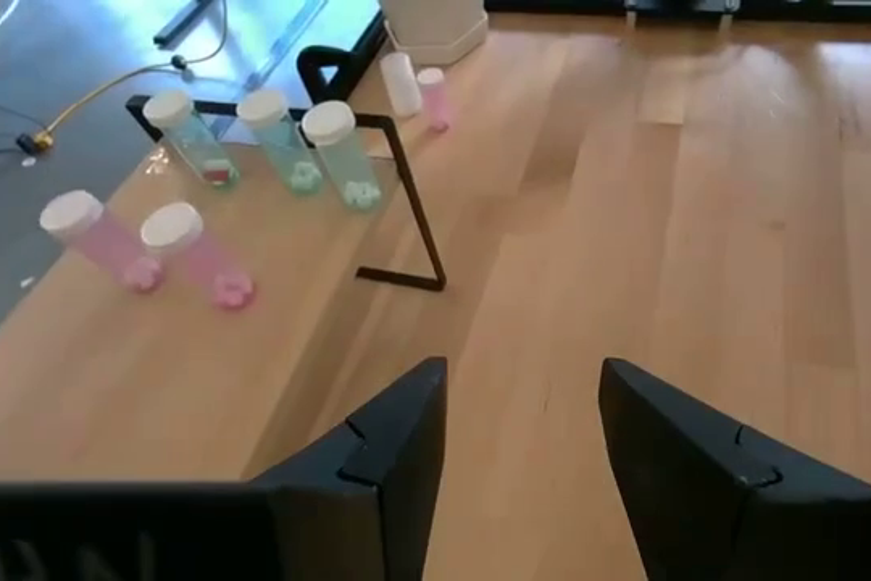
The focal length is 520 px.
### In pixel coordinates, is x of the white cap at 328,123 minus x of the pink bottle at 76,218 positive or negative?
positive

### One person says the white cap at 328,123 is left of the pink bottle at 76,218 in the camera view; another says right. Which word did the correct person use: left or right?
right

